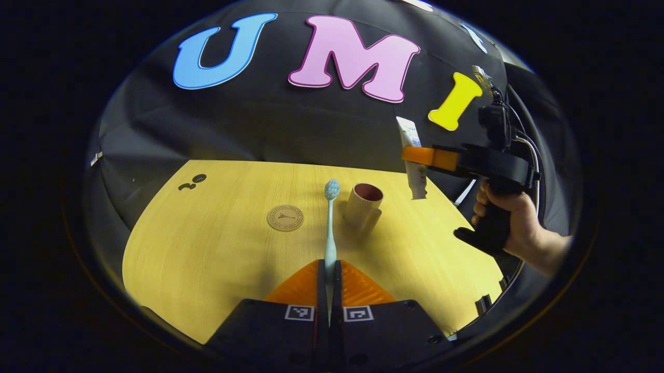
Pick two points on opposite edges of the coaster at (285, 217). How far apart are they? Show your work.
Physical span ≈ 9.2 cm
Edge pixels: (266, 218), (303, 218)
Span in the image = 303 - 266 = 37 px
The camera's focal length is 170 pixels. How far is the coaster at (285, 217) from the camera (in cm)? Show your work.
Depth = focal length × physical span / span in the image = 170 × 9.2 / 37 = 42.3 cm
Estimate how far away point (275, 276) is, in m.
0.256
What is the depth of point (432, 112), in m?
0.471
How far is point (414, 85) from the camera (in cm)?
39.2
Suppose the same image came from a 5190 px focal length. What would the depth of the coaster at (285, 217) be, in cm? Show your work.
Depth = focal length × physical span / span in the image = 5190 × 9.2 / 37 = 1290.5 cm
